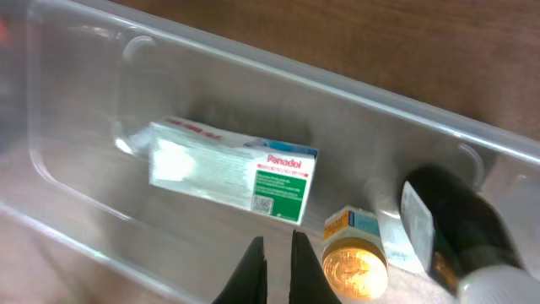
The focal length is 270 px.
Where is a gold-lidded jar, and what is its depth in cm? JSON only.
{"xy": [355, 264], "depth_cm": 16.9}
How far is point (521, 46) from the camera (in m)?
0.16
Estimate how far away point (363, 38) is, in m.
0.18
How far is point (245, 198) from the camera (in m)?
0.20
